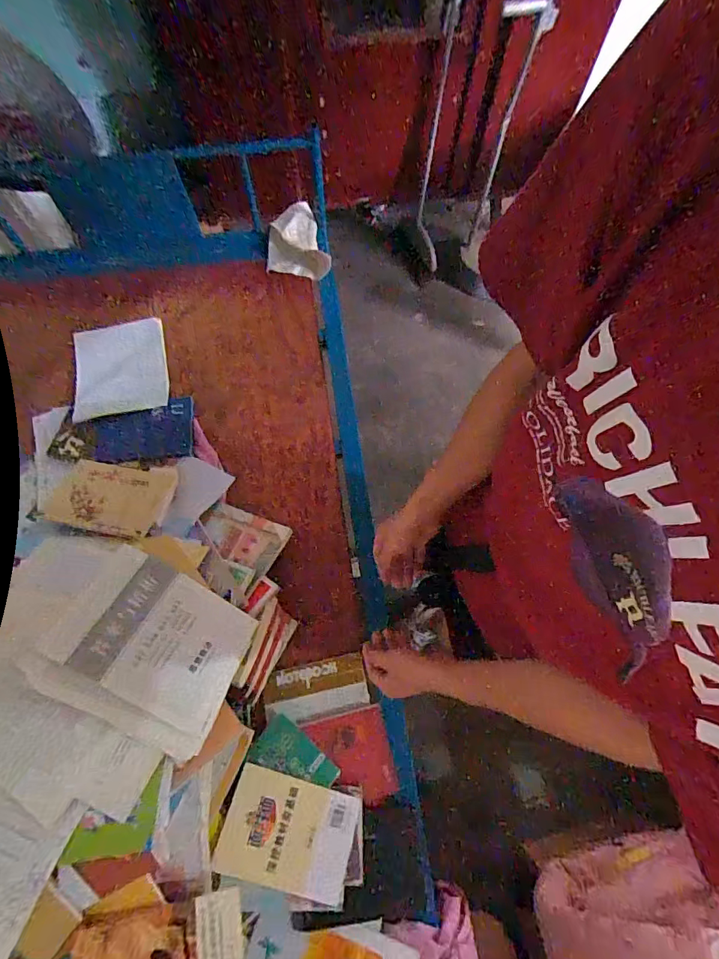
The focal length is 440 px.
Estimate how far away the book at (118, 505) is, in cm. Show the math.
Edges: (47, 496), (170, 503)
True span ≈ 24.8 cm
Apparent span = √((170 − 47)² + (503 − 496)²) = 123 px
Distance = focal length × true span / apparent span = 440 × 24.8 / 123 = 88.7 cm
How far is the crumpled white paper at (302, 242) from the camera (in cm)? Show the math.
Edges: (298, 201), (298, 277)
True span ≈ 18.8 cm
Apparent span = 277 − 201 = 76 px
Distance = focal length × true span / apparent span = 440 × 18.8 / 76 = 108.8 cm
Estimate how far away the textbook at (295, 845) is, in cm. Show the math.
Edges: (226, 816), (350, 855)
True span ≈ 21.5 cm
Apparent span = √((350 − 226)² + (855 − 816)²) = 130 px
Distance = focal length × true span / apparent span = 440 × 21.5 / 130 = 72.8 cm
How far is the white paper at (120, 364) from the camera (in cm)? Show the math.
Edges: (121, 323), (121, 414)
True span ≈ 21.5 cm
Apparent span = 414 − 323 = 91 px
Distance = focal length × true span / apparent span = 440 × 21.5 / 91 = 104.0 cm
